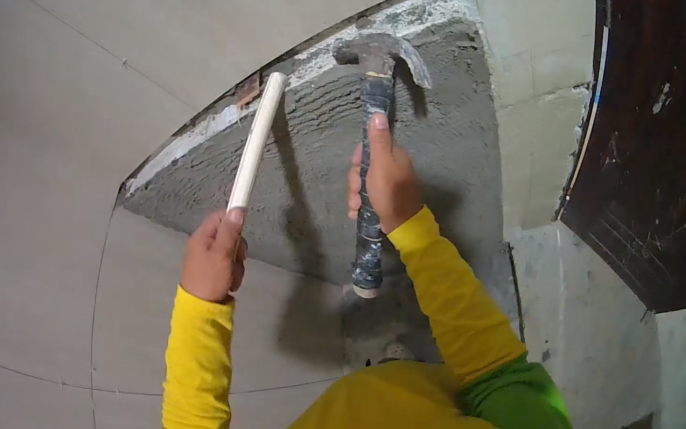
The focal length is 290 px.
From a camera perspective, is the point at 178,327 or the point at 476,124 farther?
the point at 476,124

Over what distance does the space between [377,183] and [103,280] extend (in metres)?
0.744

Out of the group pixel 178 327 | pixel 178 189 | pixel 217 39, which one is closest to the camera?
pixel 178 327

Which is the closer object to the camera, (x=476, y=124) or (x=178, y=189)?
(x=476, y=124)

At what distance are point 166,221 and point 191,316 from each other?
0.571 meters

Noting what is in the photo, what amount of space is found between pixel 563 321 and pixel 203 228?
1394mm

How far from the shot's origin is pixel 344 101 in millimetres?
388

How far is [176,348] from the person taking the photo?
268mm

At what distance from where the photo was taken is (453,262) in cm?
30.1

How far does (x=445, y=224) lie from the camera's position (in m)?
0.860

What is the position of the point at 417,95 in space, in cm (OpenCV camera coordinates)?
(10.7, -16.9, 38.7)

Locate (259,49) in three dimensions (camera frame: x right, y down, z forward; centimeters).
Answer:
(-11.6, -23.2, 35.5)

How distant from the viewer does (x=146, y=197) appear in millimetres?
617

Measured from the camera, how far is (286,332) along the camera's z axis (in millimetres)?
1160

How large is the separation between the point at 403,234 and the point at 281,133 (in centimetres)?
25.9

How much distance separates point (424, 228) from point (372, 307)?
4.072 ft

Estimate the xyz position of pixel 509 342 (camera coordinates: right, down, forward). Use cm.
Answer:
(20.3, 15.5, 29.0)

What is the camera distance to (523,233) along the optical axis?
1150 mm

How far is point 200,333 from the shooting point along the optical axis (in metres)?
0.277

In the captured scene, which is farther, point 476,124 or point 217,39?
point 476,124

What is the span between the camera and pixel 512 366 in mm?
265

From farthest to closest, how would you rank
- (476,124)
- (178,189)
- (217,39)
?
(178,189) > (476,124) > (217,39)

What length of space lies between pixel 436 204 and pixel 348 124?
38.5 centimetres
